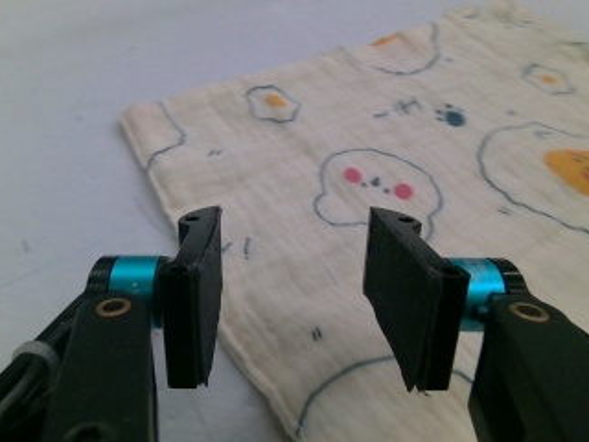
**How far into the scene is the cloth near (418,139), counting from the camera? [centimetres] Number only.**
20.4

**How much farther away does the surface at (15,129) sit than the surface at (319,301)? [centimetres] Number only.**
2.7

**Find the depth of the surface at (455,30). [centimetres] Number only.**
27.8

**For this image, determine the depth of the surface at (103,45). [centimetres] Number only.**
21.7

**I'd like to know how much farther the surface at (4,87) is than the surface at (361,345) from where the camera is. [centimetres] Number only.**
5.0

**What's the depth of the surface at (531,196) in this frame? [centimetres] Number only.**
19.0

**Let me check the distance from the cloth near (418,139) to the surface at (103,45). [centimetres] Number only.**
18.0

